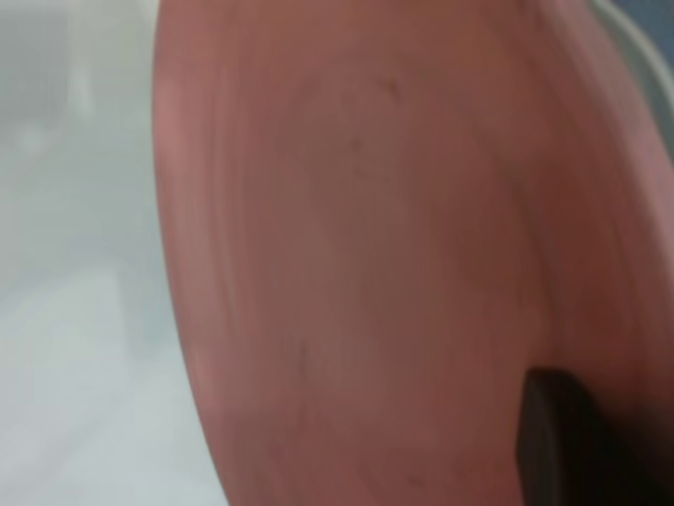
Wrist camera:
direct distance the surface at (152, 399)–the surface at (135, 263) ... 0.086 m
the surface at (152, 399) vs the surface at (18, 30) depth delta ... 0.081 m
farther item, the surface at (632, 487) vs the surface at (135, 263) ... the surface at (135, 263)
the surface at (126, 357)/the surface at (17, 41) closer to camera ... the surface at (17, 41)
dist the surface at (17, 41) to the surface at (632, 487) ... 0.319 m
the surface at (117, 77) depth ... 0.332 m
